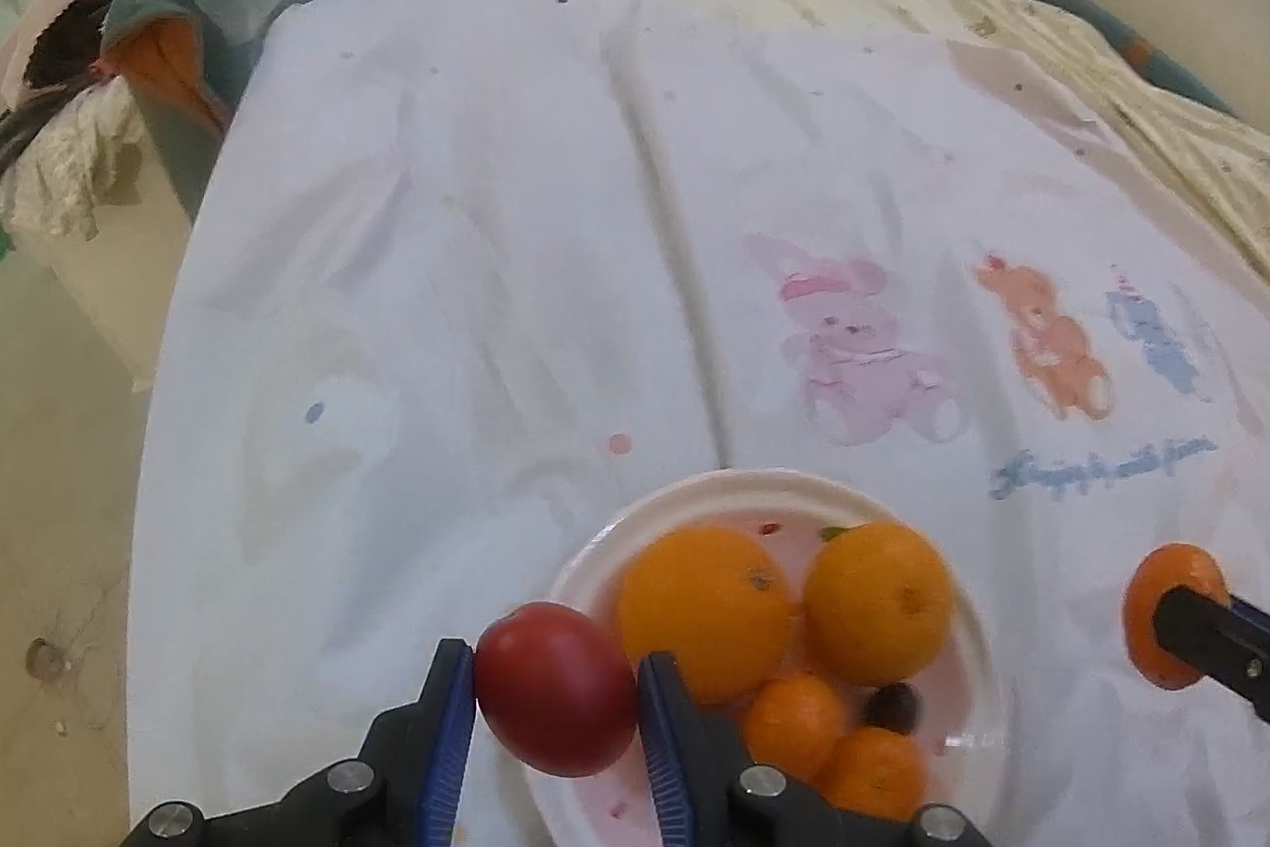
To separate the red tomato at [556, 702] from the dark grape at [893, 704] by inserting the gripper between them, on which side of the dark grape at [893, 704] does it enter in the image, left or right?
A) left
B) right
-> A) left
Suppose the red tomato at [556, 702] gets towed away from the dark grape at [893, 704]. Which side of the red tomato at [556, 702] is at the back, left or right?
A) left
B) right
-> B) right
